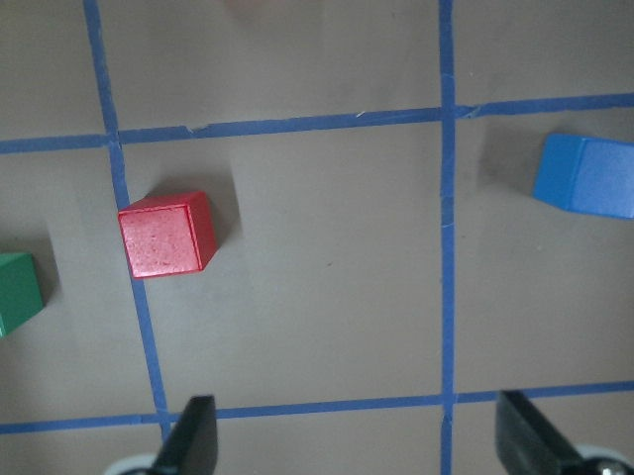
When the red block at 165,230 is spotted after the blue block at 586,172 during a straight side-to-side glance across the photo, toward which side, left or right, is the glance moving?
Left
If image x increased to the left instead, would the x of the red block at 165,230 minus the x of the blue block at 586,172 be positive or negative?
Positive
